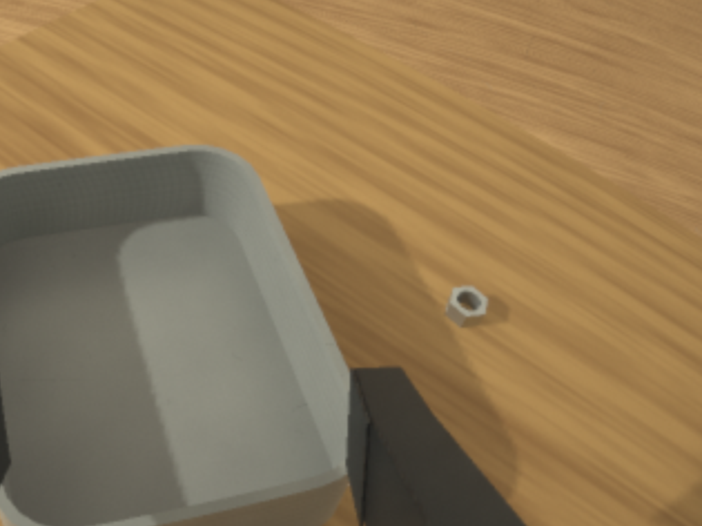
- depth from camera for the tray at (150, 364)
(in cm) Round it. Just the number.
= 24
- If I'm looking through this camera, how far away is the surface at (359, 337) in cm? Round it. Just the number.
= 27
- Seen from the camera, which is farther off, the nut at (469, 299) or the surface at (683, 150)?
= surface at (683, 150)
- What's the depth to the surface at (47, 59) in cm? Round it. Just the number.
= 34
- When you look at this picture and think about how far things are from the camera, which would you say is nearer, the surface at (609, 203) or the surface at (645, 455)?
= surface at (645, 455)
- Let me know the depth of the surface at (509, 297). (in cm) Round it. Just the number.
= 29
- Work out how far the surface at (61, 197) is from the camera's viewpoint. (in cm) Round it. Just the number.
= 25
